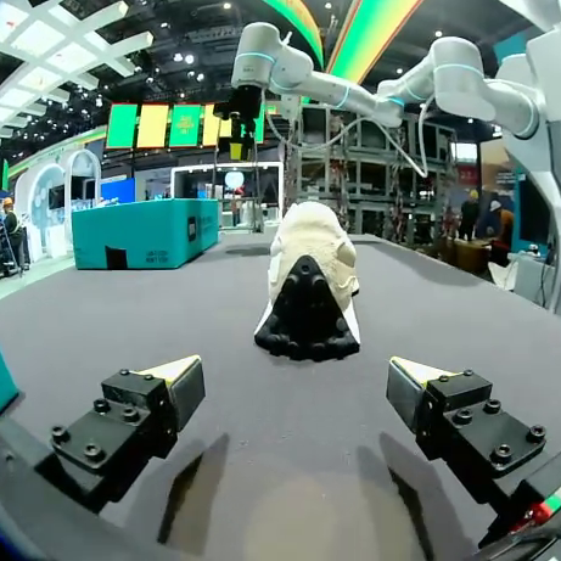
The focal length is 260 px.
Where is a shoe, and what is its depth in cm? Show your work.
Pixel: (309, 319)
Opposite edges: (307, 202), (307, 358)
Span in the image = 358 - 202 = 156 px
True span ~ 12.6 cm
Depth = focal length * true span / span in the image = 260 * 12.6 / 156 = 21.0 cm
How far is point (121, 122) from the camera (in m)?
4.091
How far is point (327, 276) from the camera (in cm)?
18.9
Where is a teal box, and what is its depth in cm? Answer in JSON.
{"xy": [141, 234], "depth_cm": 43.8}
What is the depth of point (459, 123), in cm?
403.7
